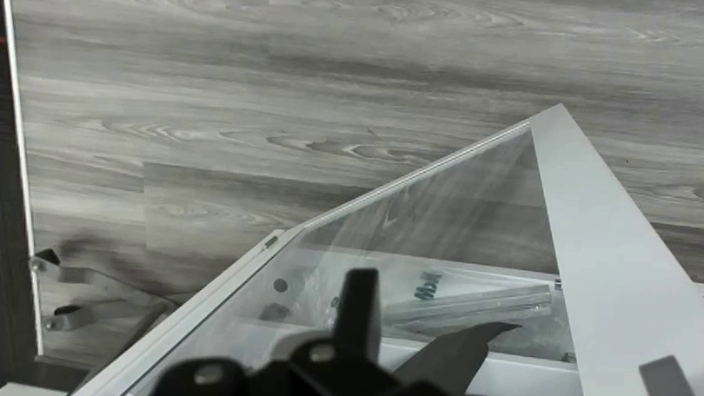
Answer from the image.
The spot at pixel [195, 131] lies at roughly 1.48 m from the camera.
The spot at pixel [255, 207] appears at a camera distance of 1.49 m.
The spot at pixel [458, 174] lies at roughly 1.35 m from the camera.
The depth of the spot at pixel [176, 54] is 1.45 m.
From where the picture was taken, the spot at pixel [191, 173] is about 1.51 m away.
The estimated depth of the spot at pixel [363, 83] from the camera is 1.36 m.
